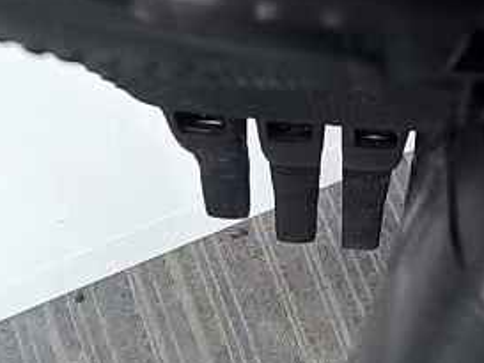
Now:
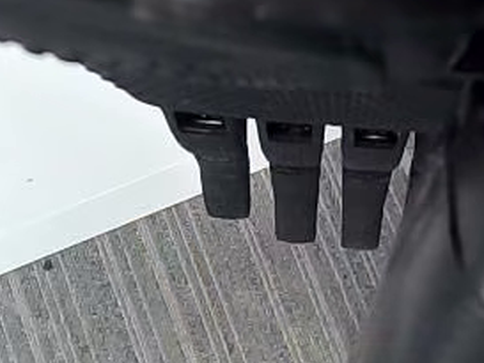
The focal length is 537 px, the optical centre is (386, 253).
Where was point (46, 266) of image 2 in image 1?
[79, 298]
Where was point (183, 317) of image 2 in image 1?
[209, 348]
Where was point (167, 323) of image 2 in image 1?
[194, 353]
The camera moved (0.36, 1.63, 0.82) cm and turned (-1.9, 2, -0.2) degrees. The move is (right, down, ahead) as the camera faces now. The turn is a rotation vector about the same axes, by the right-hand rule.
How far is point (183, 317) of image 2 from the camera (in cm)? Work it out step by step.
Match in image 1: (209, 348)
Lens distortion: small
Corrected for the turn = (209, 348) rotated by (1.9, -2, 0.2) degrees = (189, 330)
Disparity in y = 330 - 317 = 13 px
Pixels from centre = 330 - 253 = 77 px
Depth = (focal length × move down - pixels from centre × move ahead) / disparity = (537 × 1.63 - 77 × 0.82) / 13 = (875.31 - 63.14) / 13 = 812.17 / 13 = 62.5 cm
